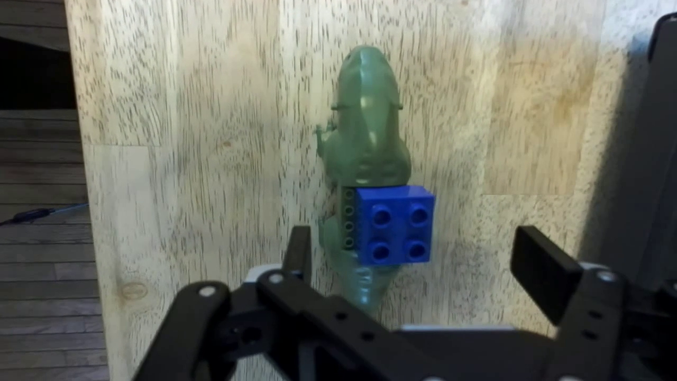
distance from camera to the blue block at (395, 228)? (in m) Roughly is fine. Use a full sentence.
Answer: The camera is separated from the blue block at (395, 228) by 0.17 metres.
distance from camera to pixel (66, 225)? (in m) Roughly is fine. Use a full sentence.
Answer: The camera is separated from pixel (66, 225) by 1.09 metres.
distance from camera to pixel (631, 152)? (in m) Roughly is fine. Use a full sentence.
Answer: The camera is separated from pixel (631, 152) by 0.23 metres.
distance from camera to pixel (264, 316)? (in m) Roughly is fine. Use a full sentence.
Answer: The camera is separated from pixel (264, 316) by 0.11 metres.
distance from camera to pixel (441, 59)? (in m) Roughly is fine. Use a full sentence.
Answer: The camera is separated from pixel (441, 59) by 0.23 metres.
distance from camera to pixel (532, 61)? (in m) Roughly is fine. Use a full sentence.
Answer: The camera is separated from pixel (532, 61) by 0.24 metres.
